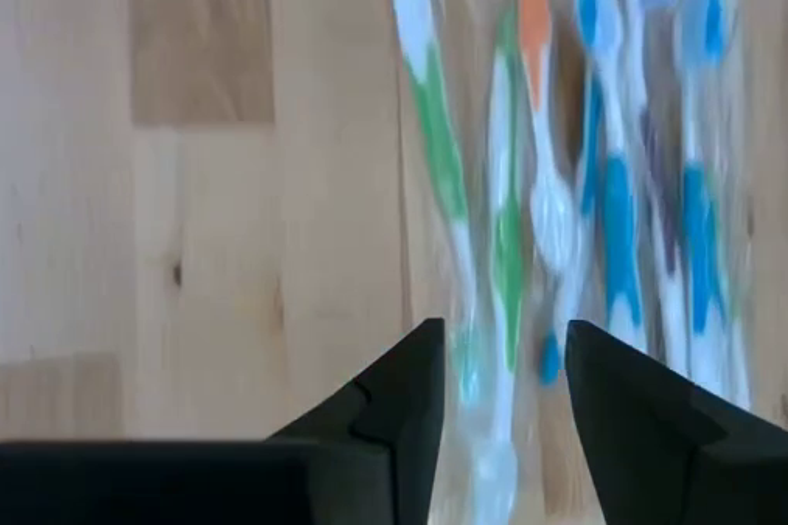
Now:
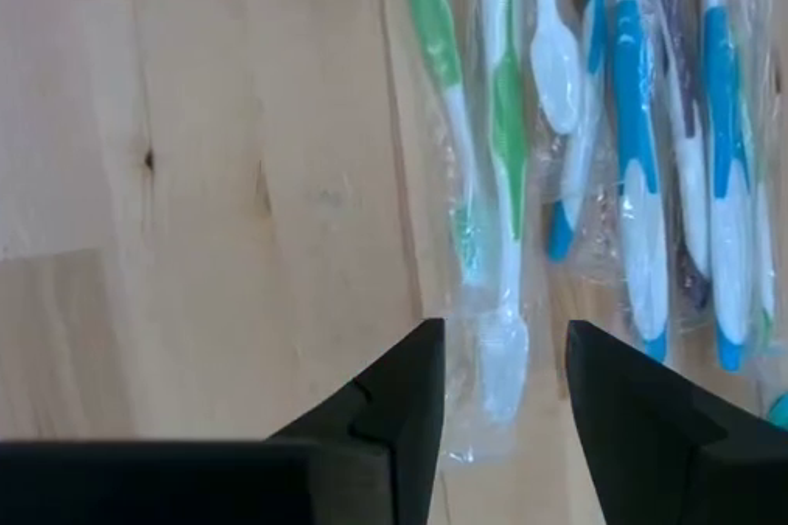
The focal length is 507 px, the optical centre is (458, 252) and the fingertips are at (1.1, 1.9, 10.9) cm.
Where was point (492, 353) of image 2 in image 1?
[484, 479]
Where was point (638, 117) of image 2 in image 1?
[624, 258]
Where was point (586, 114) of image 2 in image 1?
[578, 253]
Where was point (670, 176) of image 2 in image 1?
[653, 312]
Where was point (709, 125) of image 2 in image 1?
[688, 267]
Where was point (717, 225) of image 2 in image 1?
[696, 360]
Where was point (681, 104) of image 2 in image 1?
[663, 247]
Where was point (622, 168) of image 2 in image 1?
[609, 303]
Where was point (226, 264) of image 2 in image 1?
[236, 373]
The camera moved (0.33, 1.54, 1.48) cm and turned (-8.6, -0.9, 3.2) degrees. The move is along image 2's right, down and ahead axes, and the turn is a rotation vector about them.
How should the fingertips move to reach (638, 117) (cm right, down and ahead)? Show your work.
In image 1: (624, 258)
Lens distortion: small
Corrected for the turn = (624, 258) rotated by (8.6, 0.9, -3.2) degrees = (633, 172)
Shift in y = 172 - 117 = 55 px
Pixels from centre = 172 - 252 = -80 px
Depth = (focal length * move down - pixels from centre * move ahead) / shift = (507 * 1.54 - (-80) * 1.48) / 55 = (780.78 - (-118.4)) / 55 = 899.18 / 55 = 16.3 cm
Right of the camera = (x - centre x) * depth / focal length = (638 - 458) * 16.3 / 507 = 5.8 cm
Down from the camera = (y - centre y) * depth / focal length = (117 - 252) * 16.3 / 507 = -4.3 cm
Offset = (right, down, depth) - fingertips = (5.8, -4.3, 16.3) - (1.1, 1.9, 10.9) = (4.7, -6.2, 5.4) cm
Is that point where the fingertips would close? no
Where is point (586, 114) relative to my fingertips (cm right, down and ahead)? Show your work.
In image 1: (578, 253)
Lens distortion: small
Corrected for the turn = (578, 253) rotated by (8.6, 0.9, -3.2) degrees = (586, 169)
Shift in y = 169 - 114 = 55 px
Pixels from centre = 169 - 252 = -83 px
Depth = (focal length * move down - pixels from centre * move ahead) / shift = (507 * 1.54 - (-83) * 1.48) / 55 = (780.78 - (-122.84)) / 55 = 903.62 / 55 = 16.4 cm
Right of the camera = (x - centre x) * depth / focal length = (586 - 458) * 16.4 / 507 = 4.1 cm
Down from the camera = (y - centre y) * depth / focal length = (114 - 252) * 16.4 / 507 = -4.5 cm
Offset = (right, down, depth) - fingertips = (4.1, -4.5, 16.4) - (1.1, 1.9, 10.9) = (3.0, -6.4, 5.5) cm
Is that point where the fingertips would close? no
